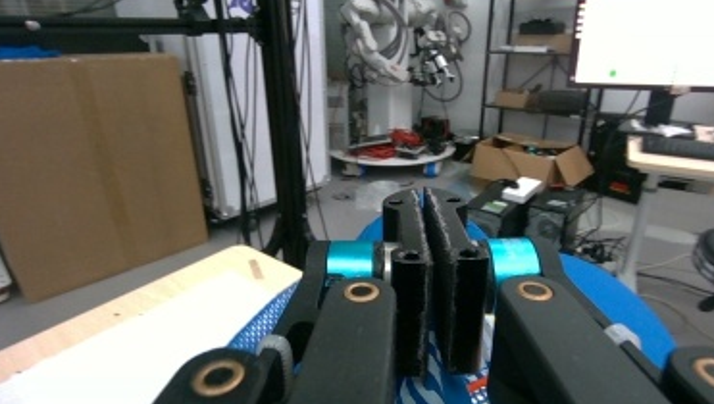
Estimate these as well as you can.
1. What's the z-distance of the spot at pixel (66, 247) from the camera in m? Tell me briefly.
Roughly 1.70 meters from the viewpoint.
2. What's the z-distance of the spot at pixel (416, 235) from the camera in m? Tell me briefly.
Roughly 0.09 meters from the viewpoint.
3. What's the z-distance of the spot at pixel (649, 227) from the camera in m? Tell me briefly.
Roughly 2.04 meters from the viewpoint.
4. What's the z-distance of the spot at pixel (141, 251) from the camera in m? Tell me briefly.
Roughly 1.89 meters from the viewpoint.
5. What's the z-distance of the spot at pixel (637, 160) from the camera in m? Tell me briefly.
Roughly 1.13 meters from the viewpoint.
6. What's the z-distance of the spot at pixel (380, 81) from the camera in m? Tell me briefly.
Roughly 2.85 meters from the viewpoint.
